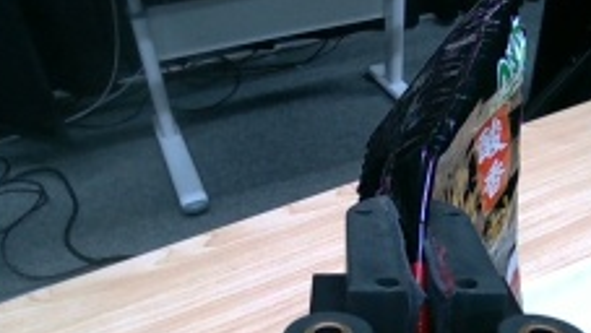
Camera distance of the surface at (269, 154)?

169cm

Distance of the surface at (48, 219) from the lens?

153cm

the depth at the surface at (110, 110)?

197cm

How far back is the surface at (121, 1) relative to the surface at (272, 227), as seen by the camera?

141cm

what is distance of the surface at (180, 282) to the camera

43cm

the depth at the surface at (446, 253)?

9cm

